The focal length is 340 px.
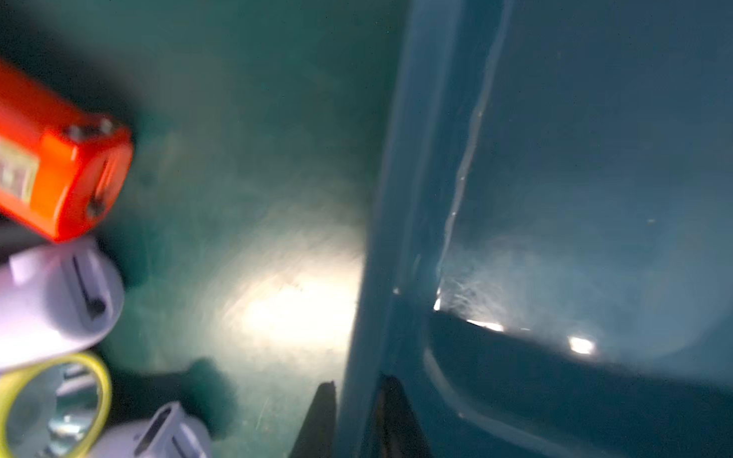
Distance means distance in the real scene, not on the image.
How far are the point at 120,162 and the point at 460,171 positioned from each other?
4.73 inches

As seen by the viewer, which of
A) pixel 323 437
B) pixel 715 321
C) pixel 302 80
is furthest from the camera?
pixel 715 321

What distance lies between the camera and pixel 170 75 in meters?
0.107

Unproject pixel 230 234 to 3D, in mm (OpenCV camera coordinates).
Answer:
(-53, 2, 126)

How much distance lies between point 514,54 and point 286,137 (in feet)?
0.251

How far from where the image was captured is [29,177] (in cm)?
9.2

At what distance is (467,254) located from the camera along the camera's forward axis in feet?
0.418

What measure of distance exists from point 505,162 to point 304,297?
87mm

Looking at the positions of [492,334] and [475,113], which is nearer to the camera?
[475,113]

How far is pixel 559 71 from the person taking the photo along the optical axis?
0.107m

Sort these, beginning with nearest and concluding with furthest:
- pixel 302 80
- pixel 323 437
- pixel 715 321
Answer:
pixel 323 437, pixel 302 80, pixel 715 321

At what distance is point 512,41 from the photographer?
10.6cm

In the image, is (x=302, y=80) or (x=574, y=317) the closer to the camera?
(x=302, y=80)

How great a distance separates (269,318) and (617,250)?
0.431 feet

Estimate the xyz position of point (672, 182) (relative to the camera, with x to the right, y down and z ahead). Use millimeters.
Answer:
(98, -14, 114)

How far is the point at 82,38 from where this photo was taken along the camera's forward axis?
10.6 centimetres

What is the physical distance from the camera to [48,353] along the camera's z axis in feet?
0.380

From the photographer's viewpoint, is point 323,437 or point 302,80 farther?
point 302,80

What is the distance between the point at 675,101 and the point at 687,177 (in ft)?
0.077

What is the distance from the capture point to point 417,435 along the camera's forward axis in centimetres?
7.6

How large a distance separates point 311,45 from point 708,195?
0.134 meters

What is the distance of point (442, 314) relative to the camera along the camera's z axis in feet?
0.439

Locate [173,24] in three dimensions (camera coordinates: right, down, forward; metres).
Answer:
(-0.062, -0.061, 0.102)
